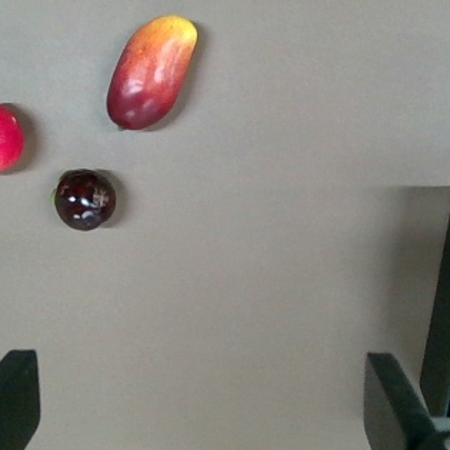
> Which side edge of the frame is the oblong red-and-yellow mango-like fruit @ <150, 72> farthest from: left or right?
right
> Tapping the oblong red-and-yellow mango-like fruit @ <150, 72> on its left edge sends it which way, away from the centre or toward the centre of the image?
toward the centre
